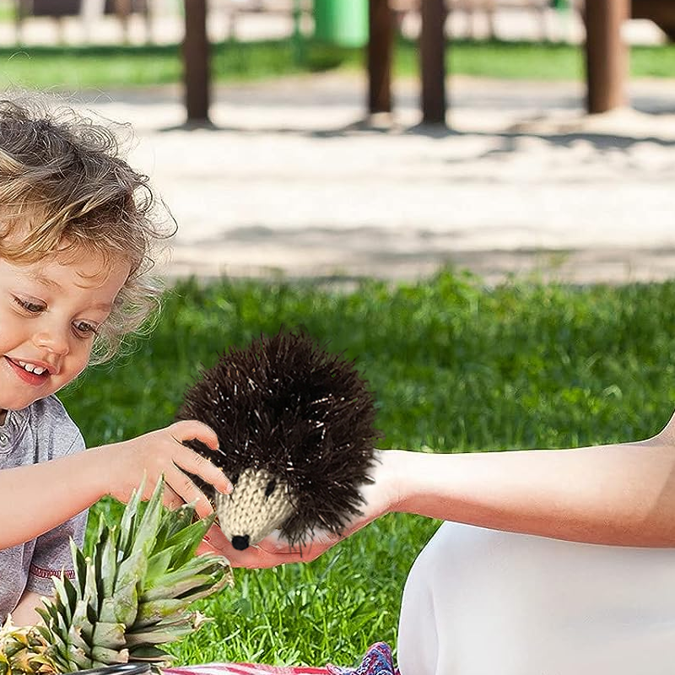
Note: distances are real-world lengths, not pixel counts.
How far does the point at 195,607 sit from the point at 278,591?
21 cm

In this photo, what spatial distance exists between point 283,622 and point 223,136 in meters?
9.73

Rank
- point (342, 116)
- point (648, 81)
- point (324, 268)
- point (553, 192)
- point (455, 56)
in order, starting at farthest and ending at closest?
point (455, 56), point (648, 81), point (342, 116), point (553, 192), point (324, 268)

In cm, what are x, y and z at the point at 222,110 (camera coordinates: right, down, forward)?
(-118, -232, 1480)

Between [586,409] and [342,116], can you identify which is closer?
[586,409]

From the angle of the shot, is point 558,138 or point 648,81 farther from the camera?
point 648,81

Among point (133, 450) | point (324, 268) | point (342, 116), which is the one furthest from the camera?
point (342, 116)

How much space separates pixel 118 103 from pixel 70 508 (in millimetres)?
13601

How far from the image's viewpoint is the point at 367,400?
6.88 ft

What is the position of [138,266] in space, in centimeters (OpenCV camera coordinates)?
(-38, -14, 277)

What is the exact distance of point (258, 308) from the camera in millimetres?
6219

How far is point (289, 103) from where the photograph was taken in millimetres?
16047

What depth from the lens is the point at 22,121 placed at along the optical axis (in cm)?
283

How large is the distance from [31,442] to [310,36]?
62.0ft

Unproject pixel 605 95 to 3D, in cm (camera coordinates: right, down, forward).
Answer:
(226, -204, 1218)

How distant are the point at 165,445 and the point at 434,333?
3881 mm

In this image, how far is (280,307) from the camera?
244 inches

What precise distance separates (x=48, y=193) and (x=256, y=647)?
3.70 ft

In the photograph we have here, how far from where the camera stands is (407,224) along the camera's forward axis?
905 centimetres

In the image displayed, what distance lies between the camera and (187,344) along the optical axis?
5.80 metres

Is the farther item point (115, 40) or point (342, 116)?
point (115, 40)

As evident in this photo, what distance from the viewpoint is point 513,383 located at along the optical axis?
5.31 m

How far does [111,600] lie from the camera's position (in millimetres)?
1876
